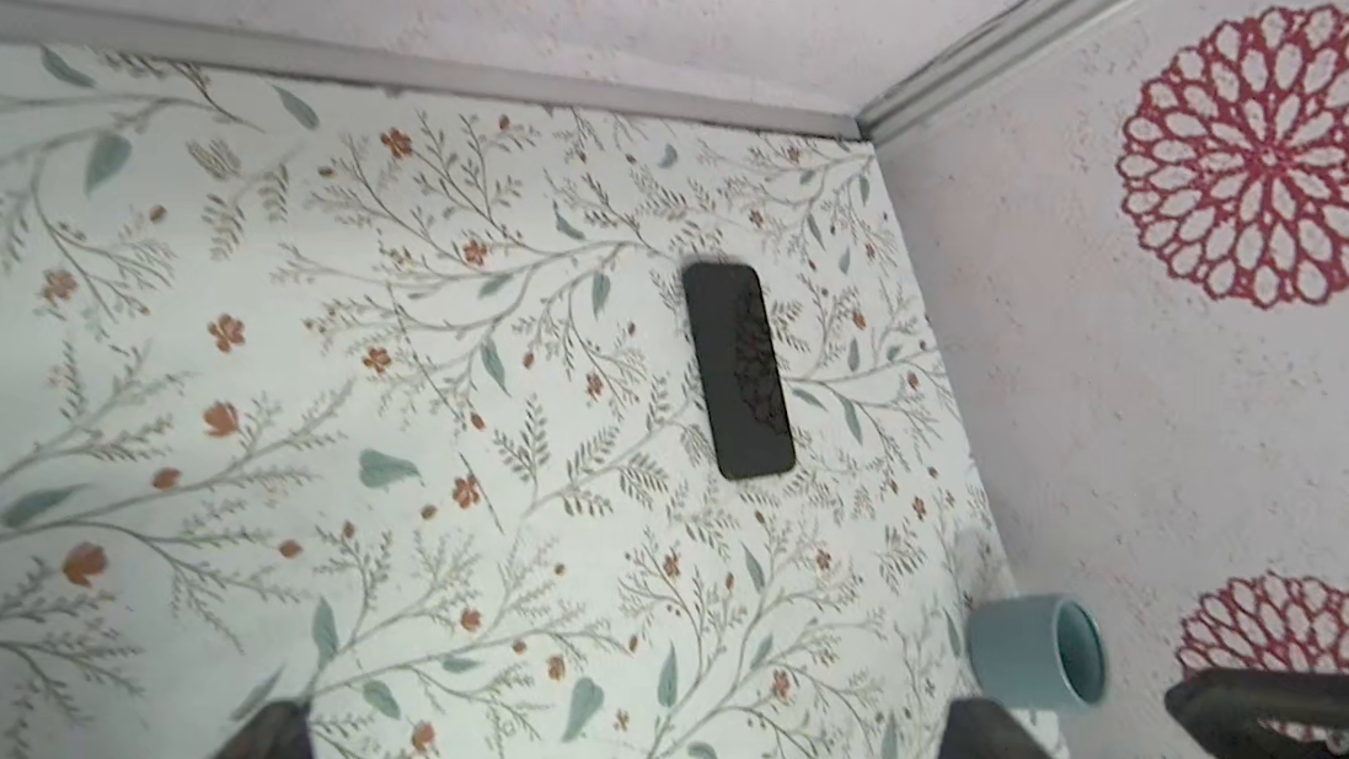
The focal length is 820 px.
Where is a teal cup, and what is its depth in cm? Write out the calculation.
Position in the image: (1032, 639)
Opposite edges: (969, 657), (1103, 650)
Apparent size = √((1103 - 969)² + (657 - 650)²) = 134 px
Real size ≈ 9.5 cm
Distance from the camera = focal length × real size / apparent size = 820 × 9.5 / 134 = 58.1 cm
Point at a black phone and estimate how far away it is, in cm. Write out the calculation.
Position in the image: (721, 286)
Opposite edges: (718, 262), (759, 475)
Apparent size = √((759 - 718)² + (475 - 262)²) = 217 px
Real size ≈ 14.2 cm
Distance from the camera = focal length × real size / apparent size = 820 × 14.2 / 217 = 53.7 cm
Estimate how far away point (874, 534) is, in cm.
59.9
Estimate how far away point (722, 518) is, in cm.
52.5
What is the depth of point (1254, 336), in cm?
62.9
